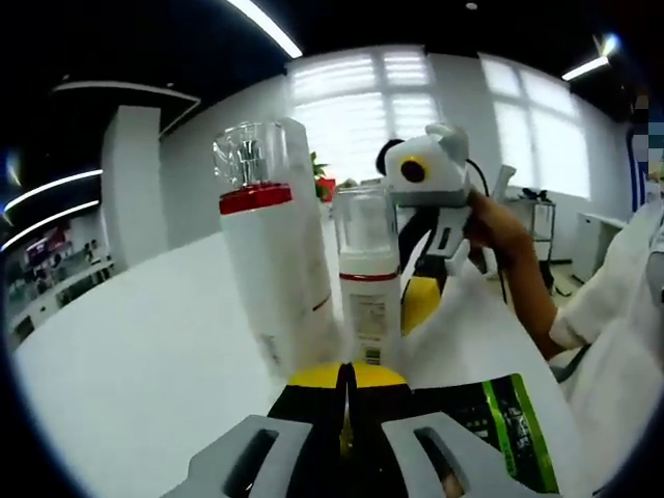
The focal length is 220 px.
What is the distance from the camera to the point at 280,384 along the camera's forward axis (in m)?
0.14

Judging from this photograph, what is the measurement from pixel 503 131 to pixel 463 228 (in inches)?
105.58

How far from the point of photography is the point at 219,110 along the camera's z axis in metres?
2.17

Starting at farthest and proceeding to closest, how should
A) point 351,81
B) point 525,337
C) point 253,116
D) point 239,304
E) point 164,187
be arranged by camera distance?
point 164,187 > point 253,116 > point 351,81 > point 239,304 > point 525,337

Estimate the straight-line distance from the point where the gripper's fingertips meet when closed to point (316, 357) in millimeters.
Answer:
41

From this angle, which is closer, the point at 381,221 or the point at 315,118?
the point at 381,221

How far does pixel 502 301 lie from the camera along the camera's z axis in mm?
194

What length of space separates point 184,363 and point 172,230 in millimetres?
3972

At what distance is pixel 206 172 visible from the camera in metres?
2.47

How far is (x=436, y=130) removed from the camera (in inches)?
6.67

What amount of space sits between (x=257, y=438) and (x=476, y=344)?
0.17 m

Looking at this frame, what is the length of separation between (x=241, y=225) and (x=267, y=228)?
0.046ft

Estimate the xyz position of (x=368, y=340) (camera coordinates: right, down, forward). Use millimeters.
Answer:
(14, 44, 116)

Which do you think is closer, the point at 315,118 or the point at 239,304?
the point at 239,304

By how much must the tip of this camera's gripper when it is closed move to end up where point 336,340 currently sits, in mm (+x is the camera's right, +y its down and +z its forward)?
(-3, 18, 58)

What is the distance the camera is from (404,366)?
0.14 meters

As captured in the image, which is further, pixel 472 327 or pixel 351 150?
pixel 351 150

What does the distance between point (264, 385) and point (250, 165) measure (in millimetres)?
146

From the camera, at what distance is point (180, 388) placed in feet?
0.40

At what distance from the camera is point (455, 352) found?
0.475 feet

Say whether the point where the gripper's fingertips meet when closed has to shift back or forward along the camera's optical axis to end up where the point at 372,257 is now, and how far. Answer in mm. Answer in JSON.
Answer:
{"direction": "back", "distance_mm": 21}

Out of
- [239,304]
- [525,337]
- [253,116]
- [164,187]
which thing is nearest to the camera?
[525,337]

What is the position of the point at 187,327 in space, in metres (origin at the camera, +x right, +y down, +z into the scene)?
(-0.190, 0.080, 0.211)

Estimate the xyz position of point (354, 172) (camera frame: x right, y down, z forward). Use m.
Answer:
(0.122, -0.957, 2.221)

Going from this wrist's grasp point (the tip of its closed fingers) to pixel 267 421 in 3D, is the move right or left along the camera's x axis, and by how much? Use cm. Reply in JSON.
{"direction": "left", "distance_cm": 2.2}

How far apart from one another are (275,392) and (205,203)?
10.680 feet

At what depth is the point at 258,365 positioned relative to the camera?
0.16 metres
